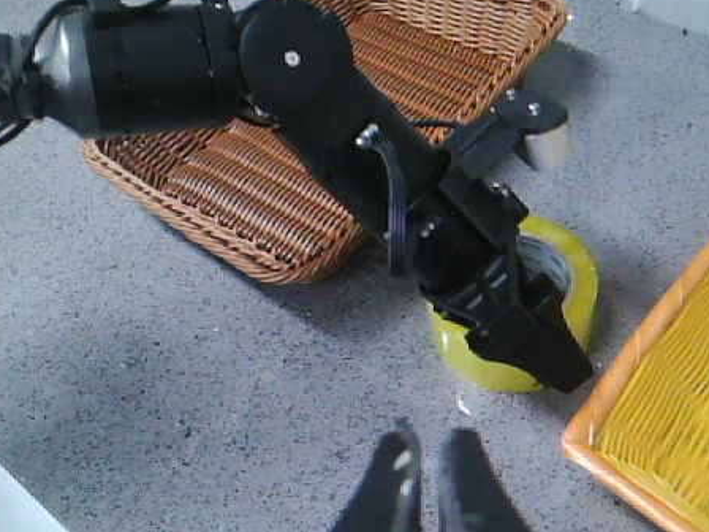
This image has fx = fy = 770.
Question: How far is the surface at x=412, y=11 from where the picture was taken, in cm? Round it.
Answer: 71

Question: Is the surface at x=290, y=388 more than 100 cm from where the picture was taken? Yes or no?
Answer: no

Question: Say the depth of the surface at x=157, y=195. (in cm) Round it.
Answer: 56

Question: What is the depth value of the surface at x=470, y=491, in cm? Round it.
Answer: 9

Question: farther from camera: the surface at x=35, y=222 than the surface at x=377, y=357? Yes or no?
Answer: yes

